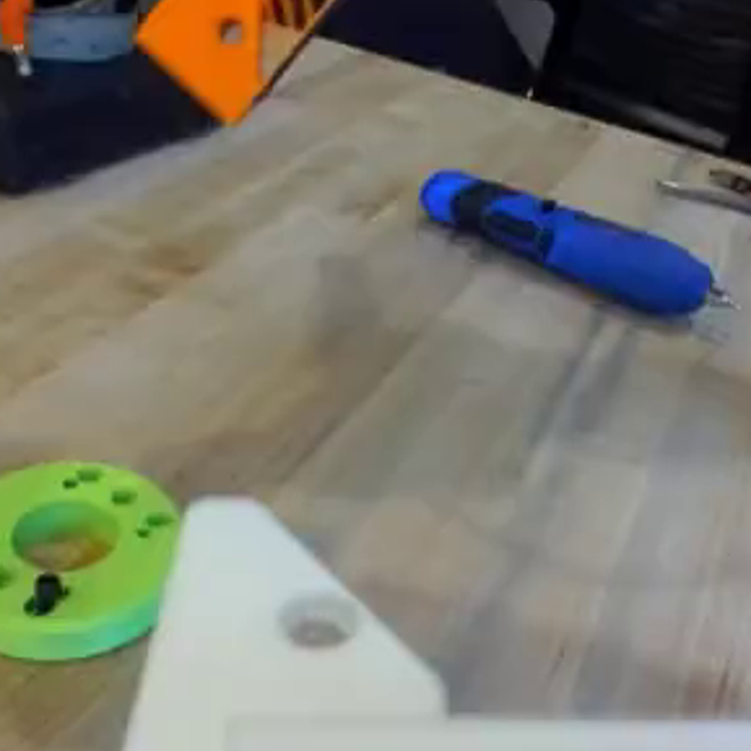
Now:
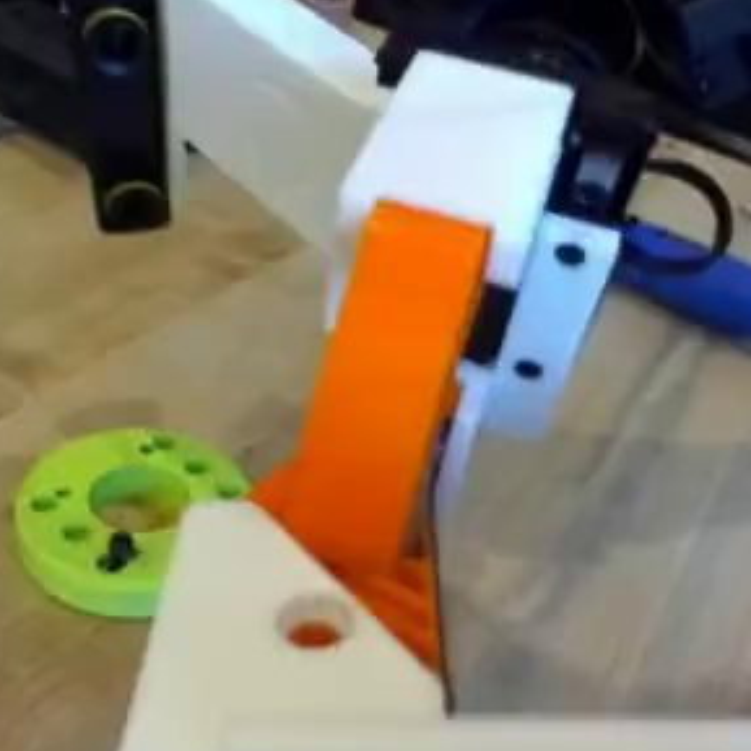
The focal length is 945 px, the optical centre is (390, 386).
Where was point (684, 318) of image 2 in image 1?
[607, 300]
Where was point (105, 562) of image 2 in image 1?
[33, 606]
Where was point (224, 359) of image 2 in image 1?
[147, 382]
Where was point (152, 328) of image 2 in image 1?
[70, 356]
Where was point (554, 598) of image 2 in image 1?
[496, 595]
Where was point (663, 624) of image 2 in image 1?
[605, 610]
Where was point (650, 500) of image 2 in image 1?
[585, 486]
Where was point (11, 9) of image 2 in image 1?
out of view
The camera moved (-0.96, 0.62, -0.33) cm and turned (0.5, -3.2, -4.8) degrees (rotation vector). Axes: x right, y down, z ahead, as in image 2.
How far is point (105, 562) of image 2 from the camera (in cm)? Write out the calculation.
In image 1: (33, 606)
Lens distortion: small
Without the rotation = (33, 606) rotated by (-0.5, 3.2, 4.8) degrees = (74, 582)
Parallax in x = 74 - 105 = -31 px
Pixels from centre = 74 - 390 = -316 px
Depth = (focal length × move right - pixels from centre × move ahead) / parallax = (945 × (-0.96) - (-316) × (-0.33)) / (-31) = (-907.2 - 104.28) / (-31) = -1011.48 / (-31) = 32.6 cm
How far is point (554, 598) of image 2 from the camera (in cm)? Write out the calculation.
In image 1: (496, 595)
Lens distortion: small
Without the rotation = (496, 595) rotated by (-0.5, 3.2, 4.8) degrees = (532, 616)
Parallax in x = 532 - 554 = -22 px
Pixels from centre = 532 - 390 = 142 px
Depth = (focal length × move right - pixels from centre × move ahead) / parallax = (945 × (-0.96) - 142 × (-0.33)) / (-22) = (-907.2 - (-46.86)) / (-22) = -860.34 / (-22) = 39.1 cm
